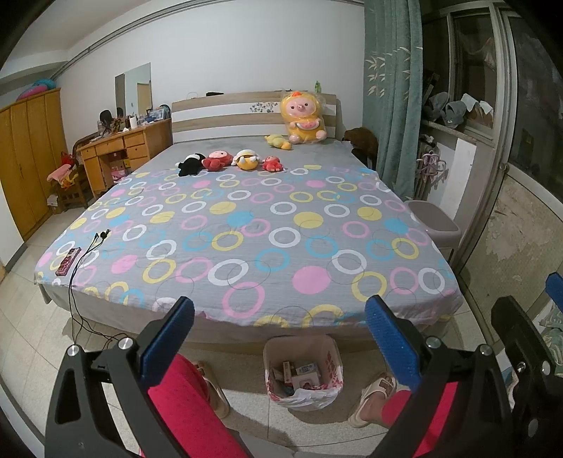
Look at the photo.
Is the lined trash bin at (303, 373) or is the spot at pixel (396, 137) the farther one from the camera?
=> The spot at pixel (396, 137)
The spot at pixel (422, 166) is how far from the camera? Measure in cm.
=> 114.3 cm
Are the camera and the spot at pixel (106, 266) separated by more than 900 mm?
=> No
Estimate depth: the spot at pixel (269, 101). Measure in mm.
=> 1862 mm
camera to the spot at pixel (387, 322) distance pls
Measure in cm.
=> 8.4 cm
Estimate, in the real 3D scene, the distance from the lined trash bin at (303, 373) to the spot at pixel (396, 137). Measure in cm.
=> 146.6 cm
